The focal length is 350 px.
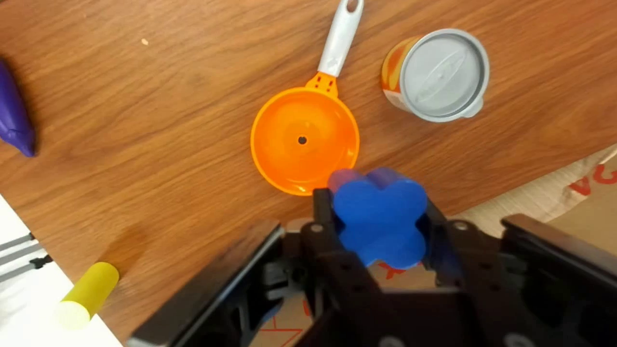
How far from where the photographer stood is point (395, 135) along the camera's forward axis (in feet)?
1.06

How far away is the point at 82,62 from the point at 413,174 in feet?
0.99

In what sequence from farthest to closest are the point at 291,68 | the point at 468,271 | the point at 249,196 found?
the point at 249,196 → the point at 291,68 → the point at 468,271

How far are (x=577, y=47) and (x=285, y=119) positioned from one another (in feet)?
0.85

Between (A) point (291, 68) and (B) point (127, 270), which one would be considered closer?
(A) point (291, 68)

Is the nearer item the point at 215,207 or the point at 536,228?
the point at 536,228

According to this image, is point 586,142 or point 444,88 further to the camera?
point 586,142

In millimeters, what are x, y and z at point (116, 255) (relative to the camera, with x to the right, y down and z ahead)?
(-187, 78, 343)

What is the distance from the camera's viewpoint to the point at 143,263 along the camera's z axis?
1.138ft

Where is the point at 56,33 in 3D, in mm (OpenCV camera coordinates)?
(-202, -112, 282)

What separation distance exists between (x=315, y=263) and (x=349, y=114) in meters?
0.21

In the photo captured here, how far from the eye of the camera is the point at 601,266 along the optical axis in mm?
100

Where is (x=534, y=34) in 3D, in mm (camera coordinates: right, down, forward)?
(192, -119, 302)

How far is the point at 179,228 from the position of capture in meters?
0.34

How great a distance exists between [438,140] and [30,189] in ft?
1.22

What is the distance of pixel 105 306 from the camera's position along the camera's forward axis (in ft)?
1.18

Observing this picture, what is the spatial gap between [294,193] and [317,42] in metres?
0.13

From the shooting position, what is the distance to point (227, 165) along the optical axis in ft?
1.06

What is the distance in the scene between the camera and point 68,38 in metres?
0.28

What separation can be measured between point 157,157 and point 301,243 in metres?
0.24

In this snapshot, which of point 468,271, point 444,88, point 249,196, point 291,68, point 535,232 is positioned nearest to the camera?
point 468,271

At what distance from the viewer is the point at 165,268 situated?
0.35 m

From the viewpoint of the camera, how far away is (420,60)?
0.817 feet
